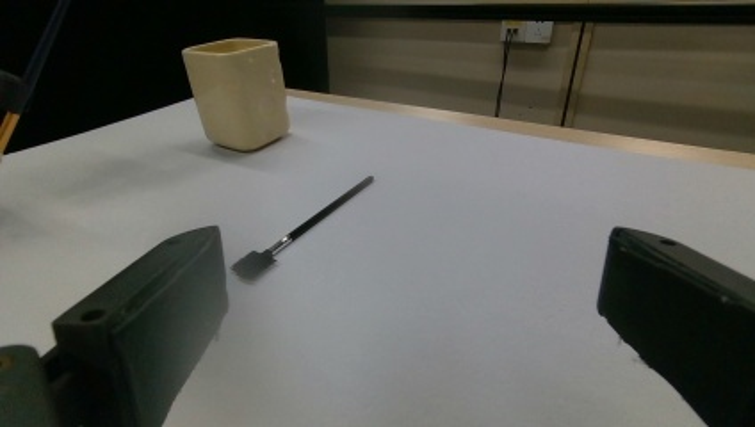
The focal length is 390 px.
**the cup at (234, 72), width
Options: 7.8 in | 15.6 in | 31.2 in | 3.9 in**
3.9 in

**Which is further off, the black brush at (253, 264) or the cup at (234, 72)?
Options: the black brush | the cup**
the cup

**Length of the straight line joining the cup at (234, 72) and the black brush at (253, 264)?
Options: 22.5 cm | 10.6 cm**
22.5 cm

